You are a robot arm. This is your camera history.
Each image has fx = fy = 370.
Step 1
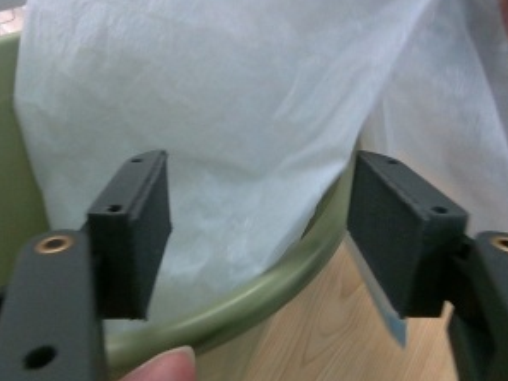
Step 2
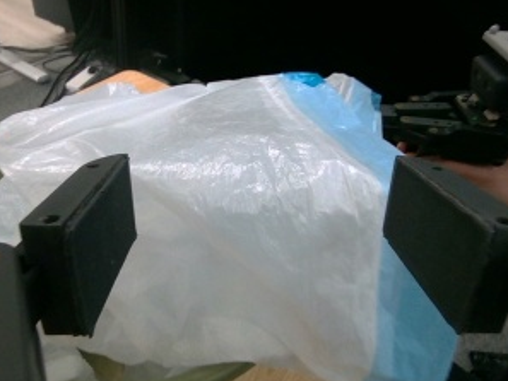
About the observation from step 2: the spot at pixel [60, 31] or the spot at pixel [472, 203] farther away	The spot at pixel [60, 31].
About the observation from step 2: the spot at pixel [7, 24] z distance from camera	205.4 centimeters.
